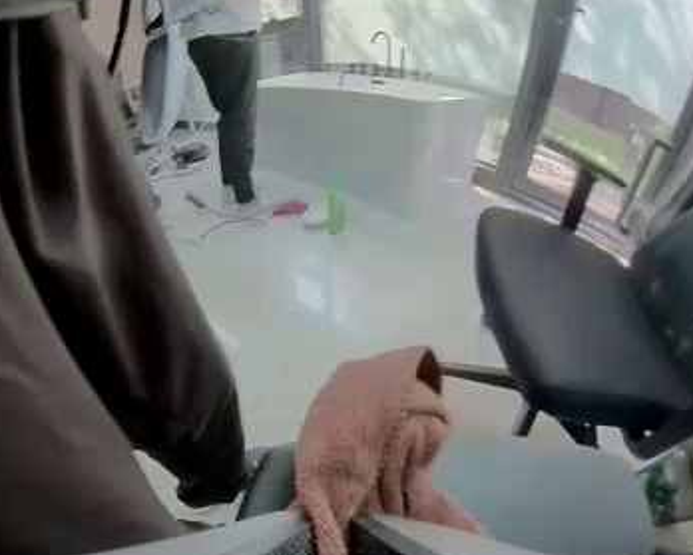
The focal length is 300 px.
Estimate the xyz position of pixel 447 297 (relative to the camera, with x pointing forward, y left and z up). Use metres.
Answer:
(1.141, -0.388, -0.067)

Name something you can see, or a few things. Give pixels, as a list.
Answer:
- pink cloth [373,436]

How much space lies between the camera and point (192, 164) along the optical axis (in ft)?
7.959

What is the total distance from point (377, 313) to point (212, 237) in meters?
0.960

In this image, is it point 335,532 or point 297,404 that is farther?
point 297,404

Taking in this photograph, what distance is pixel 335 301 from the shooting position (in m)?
1.118

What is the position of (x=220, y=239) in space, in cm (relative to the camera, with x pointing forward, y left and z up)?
(147.5, 62.5, 20.8)

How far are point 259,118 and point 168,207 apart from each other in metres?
0.796

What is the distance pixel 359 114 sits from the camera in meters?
1.440

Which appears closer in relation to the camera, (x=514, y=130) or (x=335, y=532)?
(x=335, y=532)

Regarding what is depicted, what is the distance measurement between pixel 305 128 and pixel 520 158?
1.242 metres

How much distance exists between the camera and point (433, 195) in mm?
1638

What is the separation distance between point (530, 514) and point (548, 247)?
606 mm

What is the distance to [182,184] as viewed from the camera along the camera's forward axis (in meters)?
2.115

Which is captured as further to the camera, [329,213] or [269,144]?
[269,144]

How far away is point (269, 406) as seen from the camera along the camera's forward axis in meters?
0.790

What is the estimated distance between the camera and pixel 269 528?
0.071 m

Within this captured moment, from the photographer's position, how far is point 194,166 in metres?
2.377
